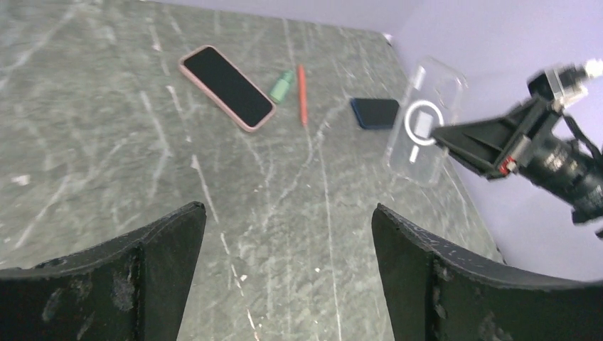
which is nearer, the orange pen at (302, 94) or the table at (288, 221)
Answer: the table
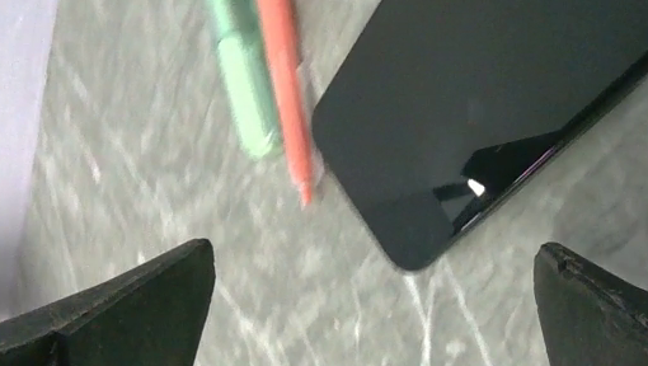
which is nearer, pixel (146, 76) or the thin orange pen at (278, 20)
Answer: the thin orange pen at (278, 20)
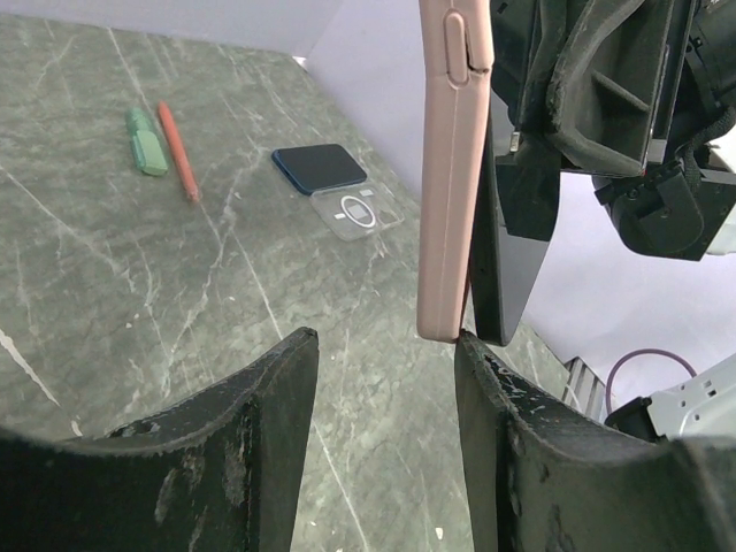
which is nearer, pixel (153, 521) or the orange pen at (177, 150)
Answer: pixel (153, 521)
